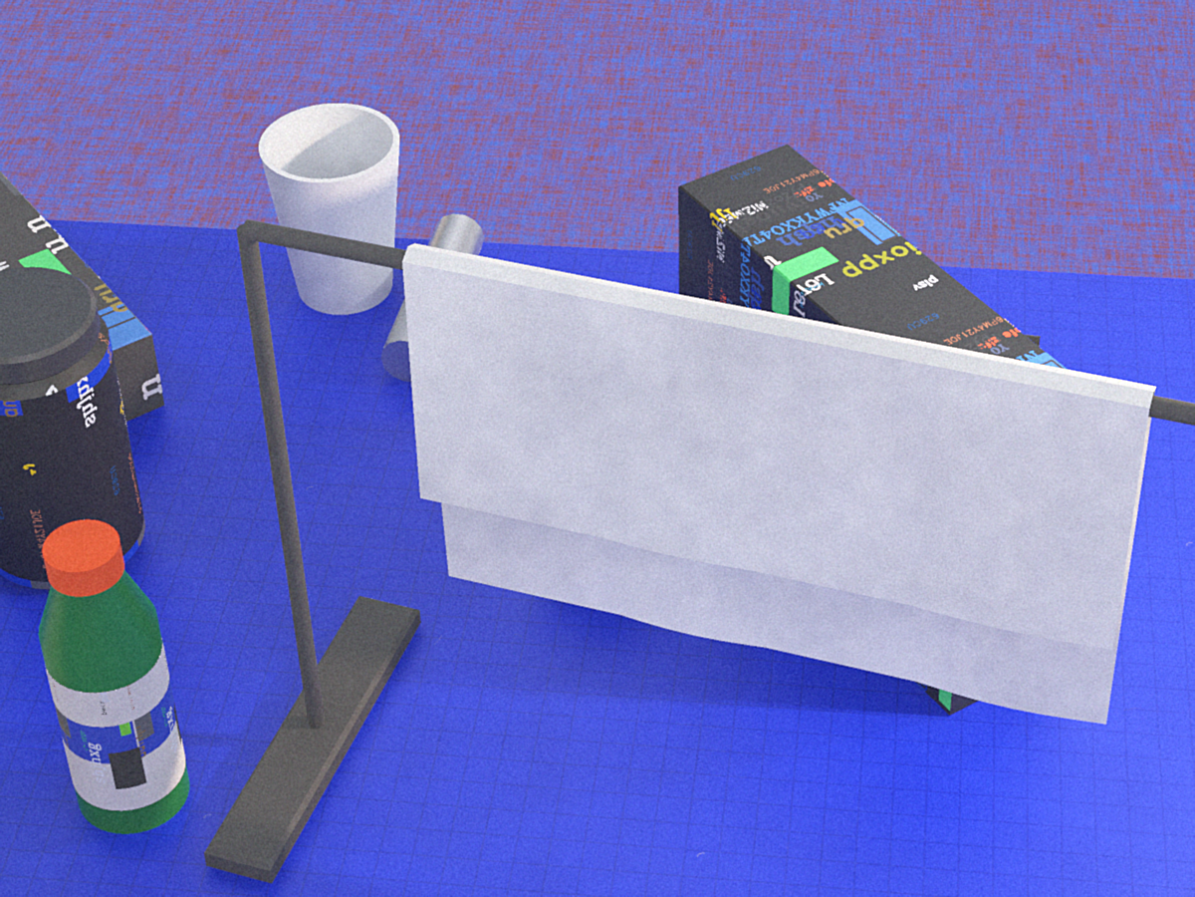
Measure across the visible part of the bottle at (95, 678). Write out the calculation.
True span ~ 4.6 cm
Opposite edges: (51, 688), (166, 664)
Apparent span = sqrt((166 - 51)**2 + (688 - 664)**2) = 117 px
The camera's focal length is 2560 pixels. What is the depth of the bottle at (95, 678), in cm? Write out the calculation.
Distance from the camera = focal length * true span / apparent span = 2560 * 4.6 / 117 = 100.6 cm
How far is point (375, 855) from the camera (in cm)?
106.2
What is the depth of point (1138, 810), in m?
1.070
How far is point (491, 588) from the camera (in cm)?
118.2
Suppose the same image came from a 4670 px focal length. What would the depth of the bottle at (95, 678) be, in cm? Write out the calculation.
Distance from the camera = focal length * true span / apparent span = 4670 * 4.6 / 117 = 183.6 cm
